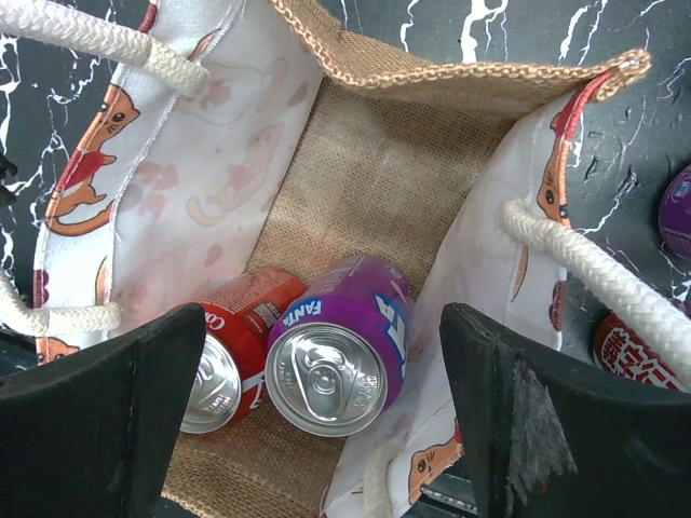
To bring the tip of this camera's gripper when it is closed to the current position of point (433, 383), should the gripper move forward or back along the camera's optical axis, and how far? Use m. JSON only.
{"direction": "forward", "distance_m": 0.030}

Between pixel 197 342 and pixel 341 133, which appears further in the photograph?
pixel 341 133

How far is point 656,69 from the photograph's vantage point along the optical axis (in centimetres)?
22.6

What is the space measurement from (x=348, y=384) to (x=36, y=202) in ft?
0.992

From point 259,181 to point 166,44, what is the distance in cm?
12.5

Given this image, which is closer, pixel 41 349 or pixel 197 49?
pixel 197 49

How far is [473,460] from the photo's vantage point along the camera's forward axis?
0.116 meters

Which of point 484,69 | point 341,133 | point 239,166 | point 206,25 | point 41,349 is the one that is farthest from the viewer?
point 341,133

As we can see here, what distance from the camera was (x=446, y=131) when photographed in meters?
0.252

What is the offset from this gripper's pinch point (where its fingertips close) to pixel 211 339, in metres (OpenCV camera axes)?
(-0.052, 0.017, 0.040)

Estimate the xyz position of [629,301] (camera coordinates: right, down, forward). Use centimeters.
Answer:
(6.0, 0.8, 8.8)

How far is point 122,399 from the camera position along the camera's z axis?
0.299ft

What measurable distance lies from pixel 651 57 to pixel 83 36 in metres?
0.264

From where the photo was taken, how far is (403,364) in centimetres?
18.8

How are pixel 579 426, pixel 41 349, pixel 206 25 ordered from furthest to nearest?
pixel 41 349 > pixel 206 25 > pixel 579 426

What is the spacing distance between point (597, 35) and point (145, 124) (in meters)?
0.234

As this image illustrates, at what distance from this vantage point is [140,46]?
123 millimetres

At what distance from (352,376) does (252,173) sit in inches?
5.19

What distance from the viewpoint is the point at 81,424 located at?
76mm

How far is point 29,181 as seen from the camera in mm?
326

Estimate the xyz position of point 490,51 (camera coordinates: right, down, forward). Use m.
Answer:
(0.082, -0.121, 0.240)

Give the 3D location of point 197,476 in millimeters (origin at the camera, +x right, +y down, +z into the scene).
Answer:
(-67, 96, 189)

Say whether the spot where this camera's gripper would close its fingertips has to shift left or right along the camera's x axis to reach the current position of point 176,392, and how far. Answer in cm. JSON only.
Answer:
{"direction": "left", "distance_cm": 4.1}

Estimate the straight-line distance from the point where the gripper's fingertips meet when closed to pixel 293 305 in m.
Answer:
0.047

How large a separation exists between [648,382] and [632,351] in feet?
0.074

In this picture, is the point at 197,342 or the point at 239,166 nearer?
the point at 197,342

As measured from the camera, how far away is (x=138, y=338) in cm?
10.3
